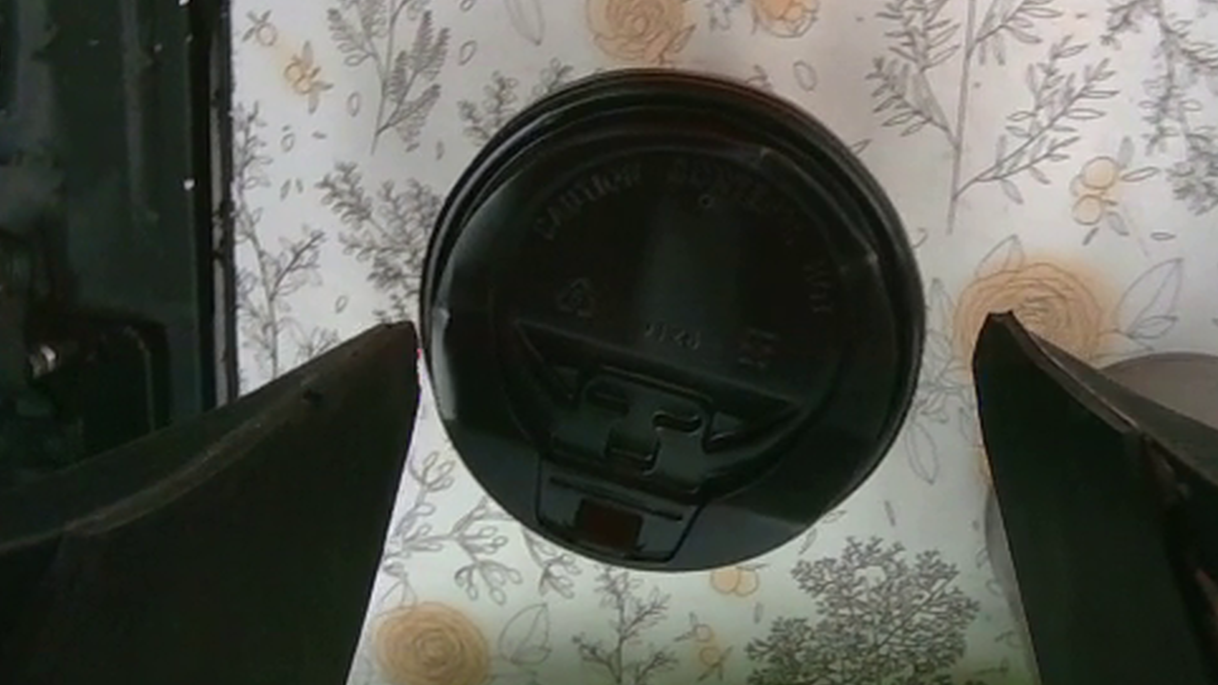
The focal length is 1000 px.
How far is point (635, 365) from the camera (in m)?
0.159
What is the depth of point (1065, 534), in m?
0.114
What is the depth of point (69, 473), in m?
0.090
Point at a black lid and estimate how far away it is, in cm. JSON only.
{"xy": [673, 302], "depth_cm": 15.5}
